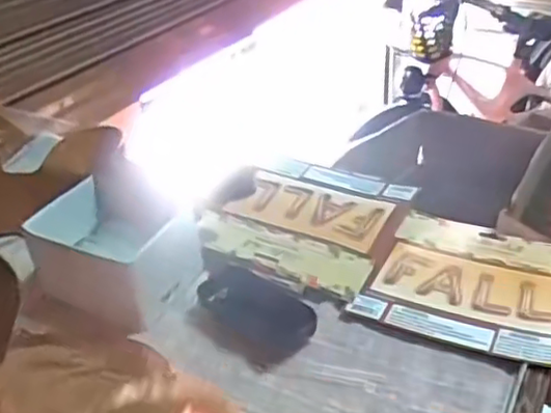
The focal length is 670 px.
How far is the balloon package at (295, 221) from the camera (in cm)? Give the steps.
Edges: (206, 199), (388, 247)
Physical span ~ 19.1 cm
Apparent span = sqrt((388 - 206)**2 + (247 - 199)**2) = 188 px
Distance from the camera = focal length * physical span / apparent span = 670 * 19.1 / 188 = 68.1 cm
